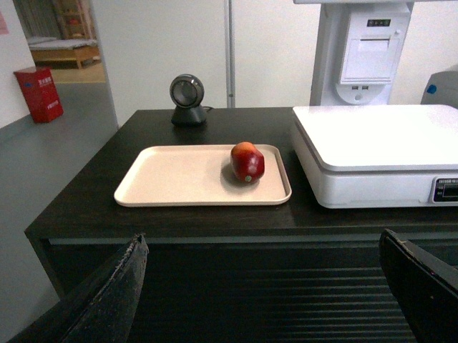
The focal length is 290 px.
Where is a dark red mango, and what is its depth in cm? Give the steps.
Pixel: (247, 161)
Opposite edges: (232, 169), (262, 154)
Size in pixels = √((262 − 232)² + (169 − 154)²) = 34 px
Physical size ≈ 6.1 cm
Distance = focal length × physical size / size in pixels = 290 × 6.1 / 34 = 52.0 cm
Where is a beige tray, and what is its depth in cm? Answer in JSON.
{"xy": [178, 179], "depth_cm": 54.5}
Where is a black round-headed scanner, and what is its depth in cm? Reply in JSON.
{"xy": [187, 99], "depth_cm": 77.0}
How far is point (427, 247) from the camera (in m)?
0.436
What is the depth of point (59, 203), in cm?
49.0
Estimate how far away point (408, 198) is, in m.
0.424
